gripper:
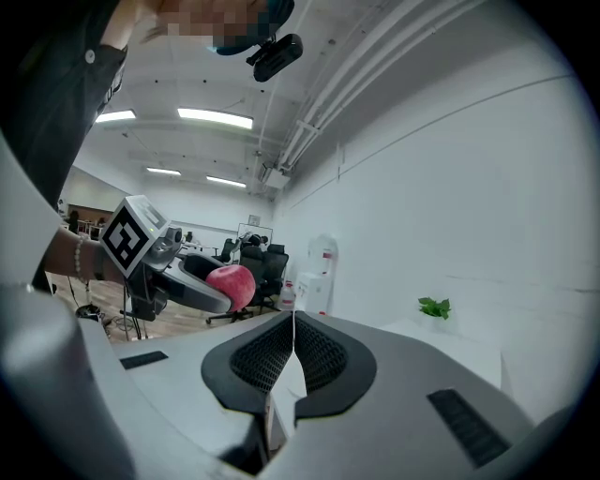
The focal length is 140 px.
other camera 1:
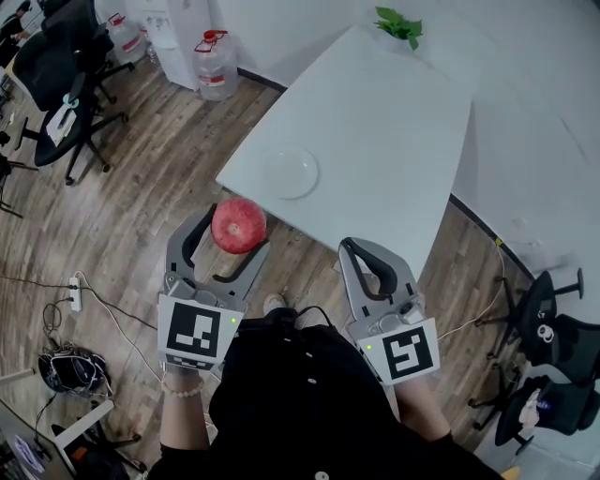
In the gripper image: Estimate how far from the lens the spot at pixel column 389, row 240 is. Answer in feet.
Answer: 3.2ft
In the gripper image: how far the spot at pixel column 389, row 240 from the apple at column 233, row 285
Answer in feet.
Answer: 3.6ft
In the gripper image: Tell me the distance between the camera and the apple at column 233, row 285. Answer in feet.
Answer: 0.6ft
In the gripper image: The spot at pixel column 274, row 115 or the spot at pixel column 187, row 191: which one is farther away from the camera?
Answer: the spot at pixel column 187, row 191
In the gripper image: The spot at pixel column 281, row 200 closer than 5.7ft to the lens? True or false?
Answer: false
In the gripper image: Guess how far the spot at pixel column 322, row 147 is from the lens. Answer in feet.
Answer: 7.3ft
